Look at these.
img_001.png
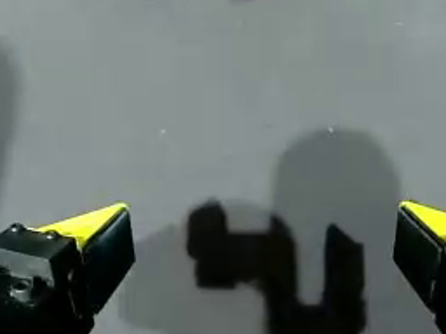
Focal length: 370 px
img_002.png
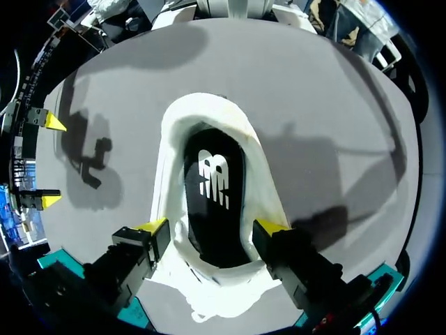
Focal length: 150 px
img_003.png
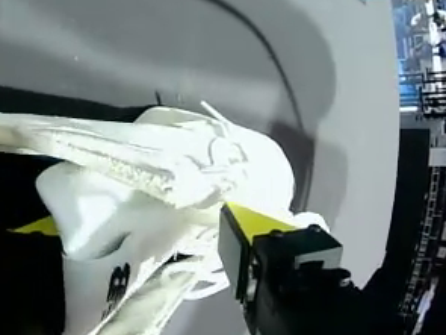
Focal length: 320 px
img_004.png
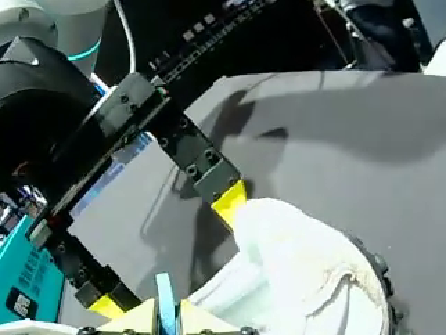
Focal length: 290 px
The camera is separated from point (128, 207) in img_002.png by 198 mm.
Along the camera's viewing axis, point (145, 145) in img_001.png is 220 mm out.
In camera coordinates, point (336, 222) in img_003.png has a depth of 462 mm.
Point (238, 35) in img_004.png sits 2329 mm from the camera.
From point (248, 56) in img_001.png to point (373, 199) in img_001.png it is 115 mm.
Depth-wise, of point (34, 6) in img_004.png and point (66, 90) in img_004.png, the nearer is point (66, 90) in img_004.png.
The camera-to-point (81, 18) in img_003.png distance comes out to 159 mm.
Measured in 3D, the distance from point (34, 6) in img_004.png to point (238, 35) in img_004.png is 2424 mm.
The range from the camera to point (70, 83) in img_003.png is 162 mm.
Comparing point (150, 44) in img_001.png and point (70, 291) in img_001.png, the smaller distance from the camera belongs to point (70, 291) in img_001.png.
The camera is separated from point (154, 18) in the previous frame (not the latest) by 196 mm.
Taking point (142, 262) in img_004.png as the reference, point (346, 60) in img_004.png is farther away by 1785 mm.
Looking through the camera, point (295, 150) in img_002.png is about 180 mm away.
